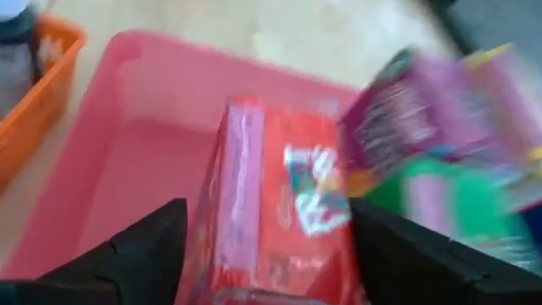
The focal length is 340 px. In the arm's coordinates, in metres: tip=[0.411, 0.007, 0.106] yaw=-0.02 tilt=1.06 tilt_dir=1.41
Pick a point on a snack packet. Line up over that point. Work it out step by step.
Snack packet: pixel (270, 286)
Going straight down, the gripper lands at: (265, 210)
Gap right in the image ≈ -0.004 m
Gap up in the image ≈ -0.028 m
Image right, in the arm's axes = (cos(yaw), sin(yaw)) = (cos(-0.02), sin(-0.02)) = (1.000, -0.020)
Image up, in the arm's axes = (-sin(yaw), cos(yaw)) = (0.020, 1.000)
Move = gap right × image right + gap up × image up = -0.004 × (1.000, -0.020) + (-0.028) × (0.020, 1.000) = (-0.005, -0.028) m
Target = tip + move = (0.411, 0.007) + (-0.005, -0.028) = (0.406, -0.021) m
Distance to move = √((-0.005)² + (-0.028)²) = 0.028 m
Lined up to begin with (within 0.02 m)? 0.028 ≥ 0.02, so no
